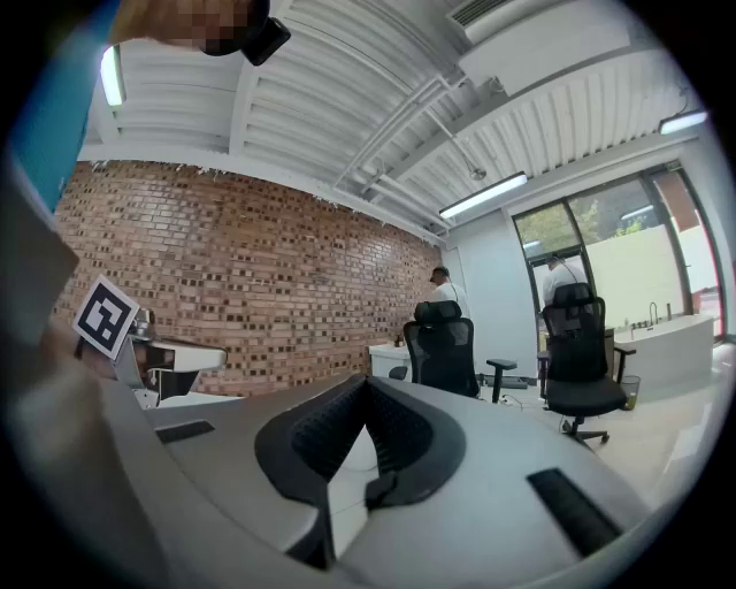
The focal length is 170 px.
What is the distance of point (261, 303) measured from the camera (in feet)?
4.345

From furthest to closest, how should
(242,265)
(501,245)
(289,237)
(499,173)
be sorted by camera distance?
(501,245), (499,173), (289,237), (242,265)

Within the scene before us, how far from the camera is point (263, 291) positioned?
4.435ft

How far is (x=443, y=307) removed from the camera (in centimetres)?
130.3

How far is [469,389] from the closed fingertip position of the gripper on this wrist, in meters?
1.306

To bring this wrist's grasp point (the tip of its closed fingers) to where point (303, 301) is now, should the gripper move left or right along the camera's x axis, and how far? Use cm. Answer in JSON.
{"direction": "left", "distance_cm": 53.6}

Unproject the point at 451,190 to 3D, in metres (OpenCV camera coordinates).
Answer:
(1.353, -1.466, 2.305)

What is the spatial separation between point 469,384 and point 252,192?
2.430 meters

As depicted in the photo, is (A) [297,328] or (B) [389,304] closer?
(A) [297,328]

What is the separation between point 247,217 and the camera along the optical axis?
135.8cm

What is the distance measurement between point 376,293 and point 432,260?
1.529 metres

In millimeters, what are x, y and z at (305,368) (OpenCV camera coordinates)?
(-509, 731, 1421)

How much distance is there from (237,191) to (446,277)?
224.8cm

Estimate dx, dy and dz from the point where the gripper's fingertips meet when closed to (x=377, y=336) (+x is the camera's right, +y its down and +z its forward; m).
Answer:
(0.178, 0.524, 1.849)

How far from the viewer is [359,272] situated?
198.1cm

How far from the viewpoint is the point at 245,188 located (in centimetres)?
137.1

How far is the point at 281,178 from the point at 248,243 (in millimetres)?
837

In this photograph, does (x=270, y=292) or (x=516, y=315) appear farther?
(x=516, y=315)

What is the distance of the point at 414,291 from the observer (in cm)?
250.3

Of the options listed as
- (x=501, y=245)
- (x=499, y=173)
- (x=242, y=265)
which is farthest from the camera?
(x=501, y=245)

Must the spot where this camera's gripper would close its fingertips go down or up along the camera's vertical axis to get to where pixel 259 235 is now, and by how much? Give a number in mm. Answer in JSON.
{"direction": "up", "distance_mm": 511}

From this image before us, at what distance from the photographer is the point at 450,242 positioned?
3.083 m

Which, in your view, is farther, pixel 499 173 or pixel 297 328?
pixel 499 173

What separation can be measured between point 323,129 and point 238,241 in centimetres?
140.3

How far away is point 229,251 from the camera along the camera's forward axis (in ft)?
4.037

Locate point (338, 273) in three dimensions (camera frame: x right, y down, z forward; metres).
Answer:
(-0.254, -0.138, 1.818)

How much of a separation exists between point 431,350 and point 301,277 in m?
1.266
